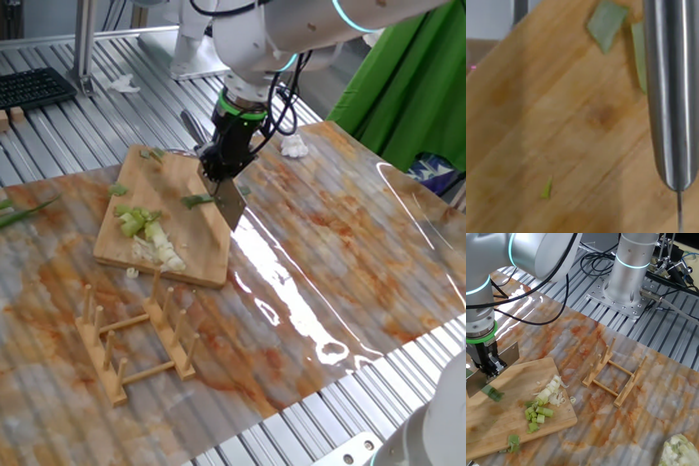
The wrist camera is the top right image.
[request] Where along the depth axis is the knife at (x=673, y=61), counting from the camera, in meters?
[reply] Close to 0.163 meters.
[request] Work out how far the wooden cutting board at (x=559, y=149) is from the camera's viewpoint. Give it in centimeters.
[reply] Approximately 33.9 centimeters.
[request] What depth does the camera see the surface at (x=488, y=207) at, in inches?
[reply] I'd estimate 13.5 inches.
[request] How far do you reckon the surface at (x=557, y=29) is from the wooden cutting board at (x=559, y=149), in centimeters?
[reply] roughly 6.9 centimeters
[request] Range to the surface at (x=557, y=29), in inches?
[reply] 13.5 inches or so.
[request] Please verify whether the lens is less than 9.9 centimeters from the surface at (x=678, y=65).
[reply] nope
